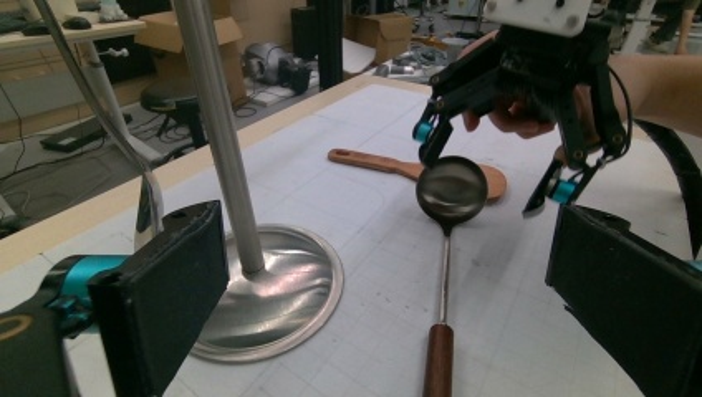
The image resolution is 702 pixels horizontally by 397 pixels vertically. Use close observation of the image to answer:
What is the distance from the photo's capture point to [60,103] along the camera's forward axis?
1563 mm

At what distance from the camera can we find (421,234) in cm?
35.5

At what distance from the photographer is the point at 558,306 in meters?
0.283

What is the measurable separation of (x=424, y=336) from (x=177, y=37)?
216.6cm

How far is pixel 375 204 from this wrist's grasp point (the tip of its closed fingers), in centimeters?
28.3

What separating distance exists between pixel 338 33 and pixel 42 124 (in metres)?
1.831

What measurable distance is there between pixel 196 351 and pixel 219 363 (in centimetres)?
1.9

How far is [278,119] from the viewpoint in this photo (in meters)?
0.608

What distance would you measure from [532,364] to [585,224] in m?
0.214

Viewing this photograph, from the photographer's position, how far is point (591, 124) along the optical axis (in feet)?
0.765

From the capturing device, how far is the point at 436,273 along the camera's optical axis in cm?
31.3

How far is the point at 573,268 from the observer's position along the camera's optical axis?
0.257ft

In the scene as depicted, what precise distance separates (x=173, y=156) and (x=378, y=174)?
1368 millimetres

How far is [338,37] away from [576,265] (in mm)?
1564

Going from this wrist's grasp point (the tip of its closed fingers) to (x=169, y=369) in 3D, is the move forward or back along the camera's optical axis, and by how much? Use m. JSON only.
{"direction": "back", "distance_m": 0.050}

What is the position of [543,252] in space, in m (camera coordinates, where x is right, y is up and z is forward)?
(0.179, -0.050, 0.333)

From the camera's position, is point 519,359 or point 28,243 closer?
point 519,359

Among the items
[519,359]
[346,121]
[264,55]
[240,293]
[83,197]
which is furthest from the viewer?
[264,55]

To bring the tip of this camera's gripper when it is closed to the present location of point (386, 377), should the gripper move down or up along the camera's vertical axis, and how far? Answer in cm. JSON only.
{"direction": "down", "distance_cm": 11.2}

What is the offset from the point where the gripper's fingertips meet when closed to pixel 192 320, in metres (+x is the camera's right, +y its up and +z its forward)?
(-0.041, -0.017, -0.041)

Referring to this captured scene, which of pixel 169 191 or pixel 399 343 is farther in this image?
pixel 169 191

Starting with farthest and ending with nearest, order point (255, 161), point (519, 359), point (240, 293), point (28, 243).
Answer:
point (255, 161) → point (28, 243) → point (240, 293) → point (519, 359)

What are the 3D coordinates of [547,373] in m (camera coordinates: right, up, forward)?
(0.131, -0.117, 0.239)

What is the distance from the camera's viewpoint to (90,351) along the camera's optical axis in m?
0.253

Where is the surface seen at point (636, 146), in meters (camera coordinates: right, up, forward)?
(0.410, 0.075, 0.512)

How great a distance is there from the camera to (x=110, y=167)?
1714 millimetres

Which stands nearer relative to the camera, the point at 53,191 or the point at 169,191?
the point at 169,191
